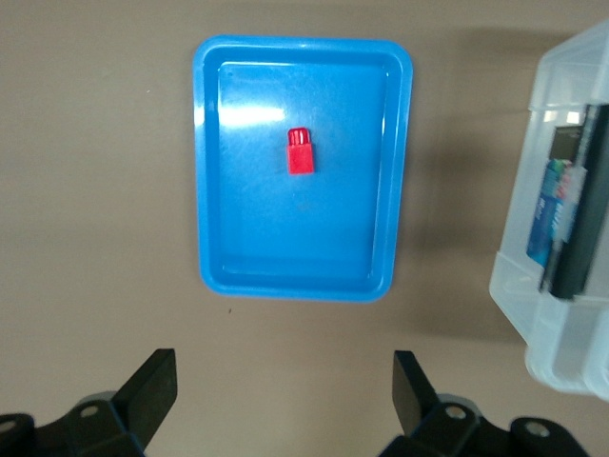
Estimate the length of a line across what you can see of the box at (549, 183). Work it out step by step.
Actual span ≈ 38.0 cm
Edges: (549, 52), (549, 386)
Apparent span = 386 - 52 = 334 px
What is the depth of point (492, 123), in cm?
47.2
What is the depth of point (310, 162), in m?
0.46
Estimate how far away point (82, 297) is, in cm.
55.6
